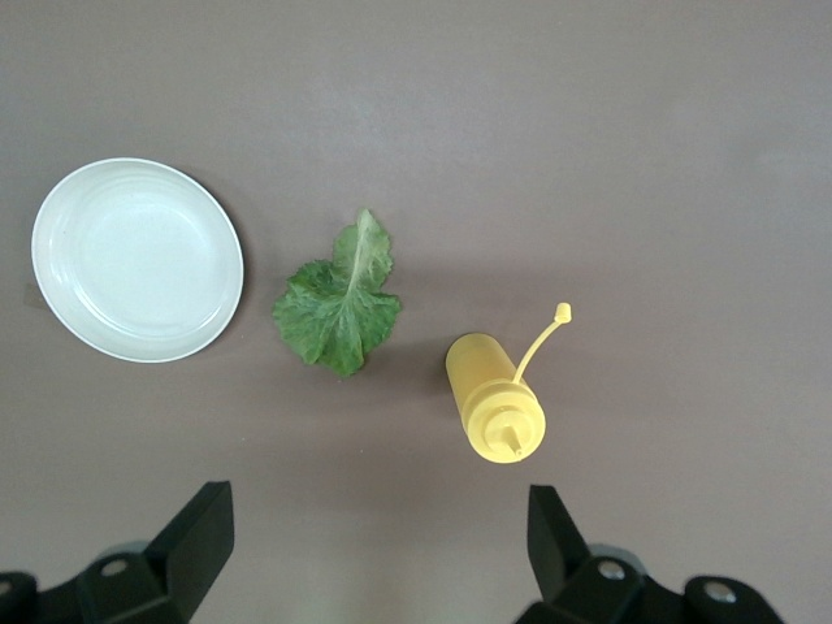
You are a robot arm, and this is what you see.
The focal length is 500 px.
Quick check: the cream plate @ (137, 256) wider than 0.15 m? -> yes
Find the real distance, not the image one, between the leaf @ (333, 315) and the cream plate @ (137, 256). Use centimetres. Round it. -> 20
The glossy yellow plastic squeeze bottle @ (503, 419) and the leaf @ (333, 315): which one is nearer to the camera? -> glossy yellow plastic squeeze bottle
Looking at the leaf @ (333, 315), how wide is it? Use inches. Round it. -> 6
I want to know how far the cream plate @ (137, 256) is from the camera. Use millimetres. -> 500
